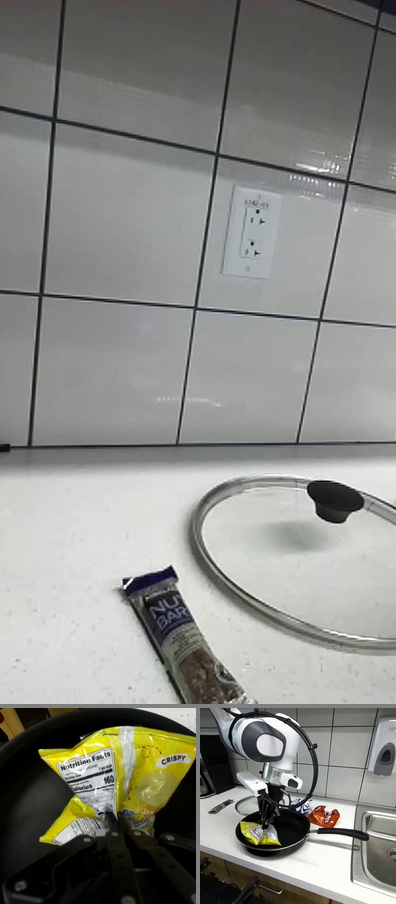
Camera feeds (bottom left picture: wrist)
<question>depth of pixel (100, 795)
In cm, please.</question>
<answer>about 15.7 cm</answer>
<question>depth of the bag near (93, 772)
In cm, please.</question>
<answer>about 14.8 cm</answer>
<question>depth of pixel (14, 884)
In cm, please.</question>
<answer>about 8.2 cm</answer>
<question>depth of pixel (138, 764)
In cm, please.</question>
<answer>about 15.2 cm</answer>
<question>depth of pixel (112, 820)
In cm, please.</question>
<answer>about 15.0 cm</answer>
<question>depth of pixel (34, 828)
In cm, please.</question>
<answer>about 21.5 cm</answer>
<question>Quick one: depth of pixel (86, 824) (cm)?</question>
<answer>about 17.5 cm</answer>
<question>Measure the bag near (93, 772) to pixel (112, 820), straight line. In cm, please.</question>
<answer>about 3.9 cm</answer>
